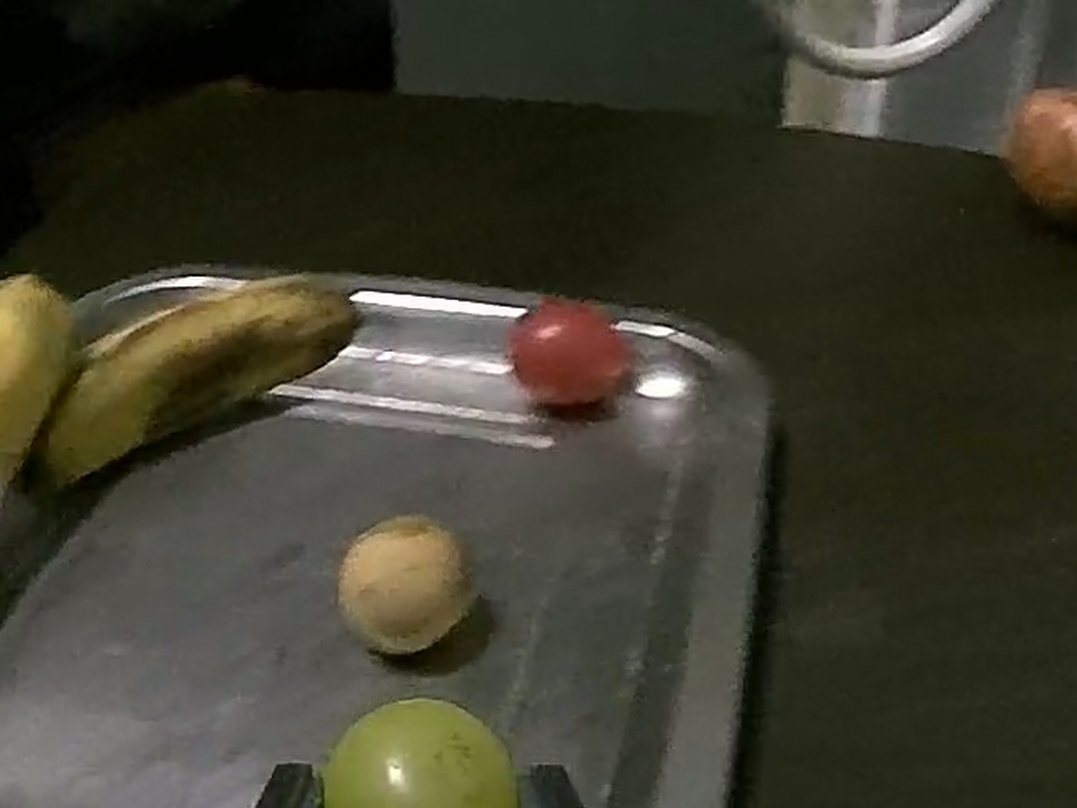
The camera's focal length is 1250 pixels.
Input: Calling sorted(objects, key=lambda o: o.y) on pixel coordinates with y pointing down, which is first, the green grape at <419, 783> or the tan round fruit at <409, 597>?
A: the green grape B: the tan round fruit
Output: B
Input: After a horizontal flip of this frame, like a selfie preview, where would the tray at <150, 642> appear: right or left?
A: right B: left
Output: A
